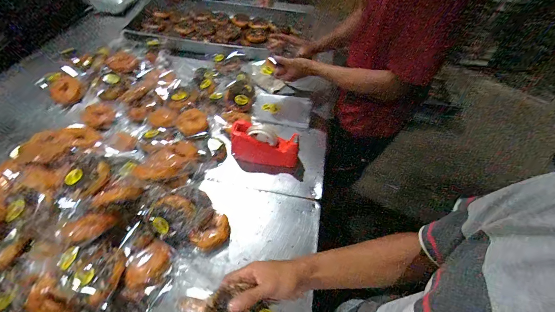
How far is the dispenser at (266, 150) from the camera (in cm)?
77.3
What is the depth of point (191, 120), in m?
0.794
